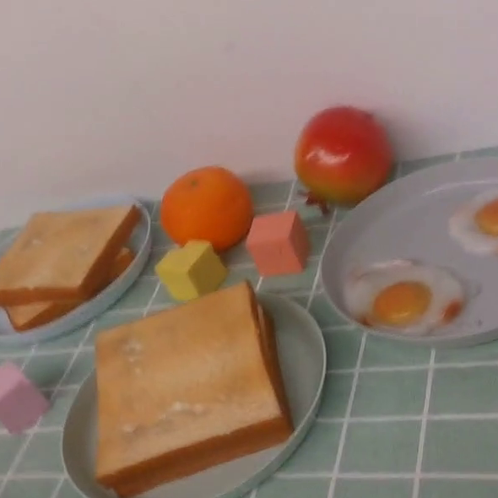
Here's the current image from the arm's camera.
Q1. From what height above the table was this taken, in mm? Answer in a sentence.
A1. The camera is at 347 mm.

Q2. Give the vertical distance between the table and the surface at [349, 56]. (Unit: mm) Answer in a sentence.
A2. Its height is 100 mm.

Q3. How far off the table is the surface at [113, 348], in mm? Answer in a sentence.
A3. It's 51 mm up.

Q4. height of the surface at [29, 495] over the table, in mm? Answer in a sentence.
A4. It's 0 mm up.

